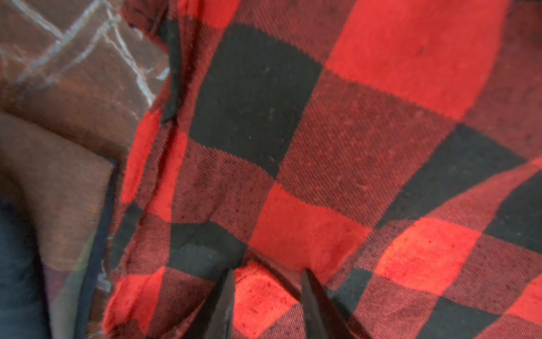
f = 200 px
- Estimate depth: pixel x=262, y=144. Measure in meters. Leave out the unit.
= 0.082
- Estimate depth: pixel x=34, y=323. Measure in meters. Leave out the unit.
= 0.088
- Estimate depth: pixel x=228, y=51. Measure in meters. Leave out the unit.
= 0.070
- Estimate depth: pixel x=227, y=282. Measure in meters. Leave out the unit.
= 0.082
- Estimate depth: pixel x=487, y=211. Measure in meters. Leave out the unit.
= 0.091
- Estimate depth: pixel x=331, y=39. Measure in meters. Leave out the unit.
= 0.066
